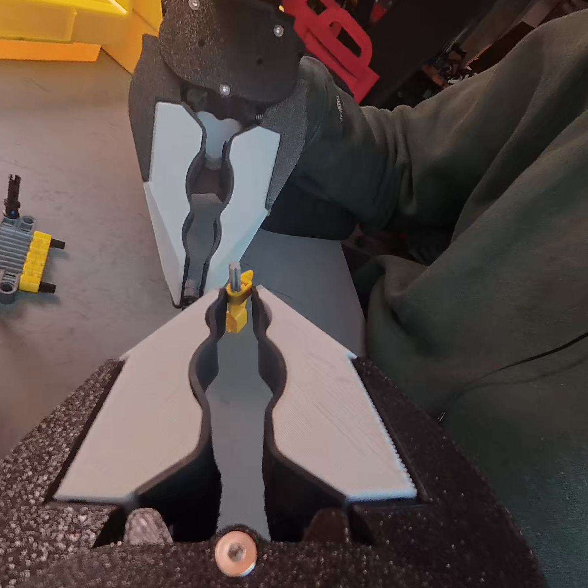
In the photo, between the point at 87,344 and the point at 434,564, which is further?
the point at 87,344

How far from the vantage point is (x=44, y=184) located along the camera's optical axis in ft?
0.692

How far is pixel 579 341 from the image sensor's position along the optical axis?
0.198m

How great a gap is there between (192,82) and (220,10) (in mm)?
39

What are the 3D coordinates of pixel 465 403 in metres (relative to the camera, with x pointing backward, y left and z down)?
(-0.219, -0.098, 0.065)

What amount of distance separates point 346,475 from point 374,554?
16 mm

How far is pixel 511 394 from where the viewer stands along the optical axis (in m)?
0.206

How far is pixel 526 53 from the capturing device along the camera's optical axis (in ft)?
1.073

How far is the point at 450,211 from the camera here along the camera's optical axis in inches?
15.87

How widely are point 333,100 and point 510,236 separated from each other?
6.63 inches

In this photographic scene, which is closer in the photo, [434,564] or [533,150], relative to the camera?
[434,564]

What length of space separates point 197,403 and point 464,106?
1.259 ft

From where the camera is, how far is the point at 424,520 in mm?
60

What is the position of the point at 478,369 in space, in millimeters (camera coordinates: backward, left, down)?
(-228, -108, 47)

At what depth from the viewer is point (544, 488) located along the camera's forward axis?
0.176 m

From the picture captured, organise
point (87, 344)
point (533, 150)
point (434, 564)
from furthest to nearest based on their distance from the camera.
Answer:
1. point (533, 150)
2. point (87, 344)
3. point (434, 564)

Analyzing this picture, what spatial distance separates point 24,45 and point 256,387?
1.026 feet

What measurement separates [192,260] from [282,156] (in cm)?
9.6

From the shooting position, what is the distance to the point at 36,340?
0.489 feet

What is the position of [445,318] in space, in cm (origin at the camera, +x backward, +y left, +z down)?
(-26.1, -10.1, 1.9)

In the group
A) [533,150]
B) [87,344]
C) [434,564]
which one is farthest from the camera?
[533,150]

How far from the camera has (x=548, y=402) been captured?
19.3cm
